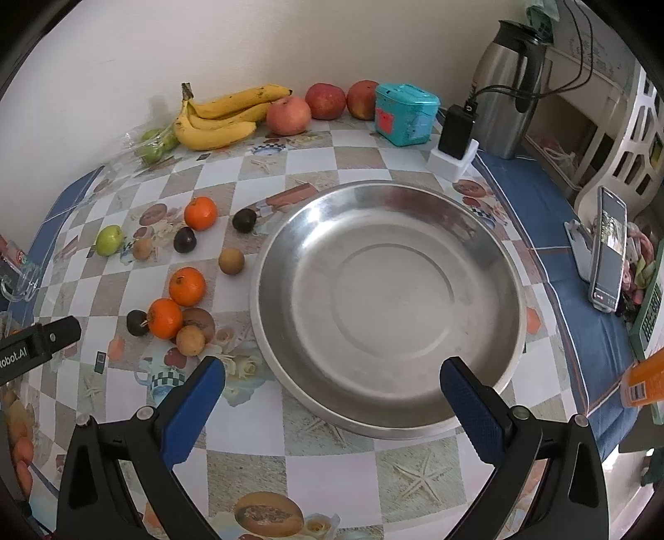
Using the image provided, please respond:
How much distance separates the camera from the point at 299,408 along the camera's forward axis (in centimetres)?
17.7

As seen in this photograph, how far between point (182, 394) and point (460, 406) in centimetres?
10.4

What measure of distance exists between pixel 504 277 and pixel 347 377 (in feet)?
0.56

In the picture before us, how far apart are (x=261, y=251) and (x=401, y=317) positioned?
13.2cm

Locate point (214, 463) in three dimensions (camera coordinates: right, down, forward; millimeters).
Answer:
(-93, 142, 152)

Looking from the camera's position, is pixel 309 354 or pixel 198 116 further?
pixel 198 116

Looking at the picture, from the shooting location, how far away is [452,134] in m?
0.26

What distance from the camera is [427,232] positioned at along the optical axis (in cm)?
25.2

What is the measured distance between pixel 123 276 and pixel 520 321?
1.408 ft

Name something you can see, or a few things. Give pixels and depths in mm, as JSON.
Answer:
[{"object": "steel dish", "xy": [386, 395], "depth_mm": 179}, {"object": "small brown fruits", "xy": [191, 339], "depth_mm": 185}]

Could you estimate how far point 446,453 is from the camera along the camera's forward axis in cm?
15.2

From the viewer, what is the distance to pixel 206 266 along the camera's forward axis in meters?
0.24

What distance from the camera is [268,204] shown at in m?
0.28

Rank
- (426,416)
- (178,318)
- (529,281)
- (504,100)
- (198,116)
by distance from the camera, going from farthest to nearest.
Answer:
(198,116) > (504,100) > (529,281) > (178,318) > (426,416)

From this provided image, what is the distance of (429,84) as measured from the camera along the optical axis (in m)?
0.39

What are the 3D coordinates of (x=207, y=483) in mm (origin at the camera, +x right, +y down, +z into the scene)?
(-100, 160, 141)

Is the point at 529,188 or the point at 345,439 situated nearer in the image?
the point at 345,439

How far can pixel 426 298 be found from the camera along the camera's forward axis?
0.721 feet
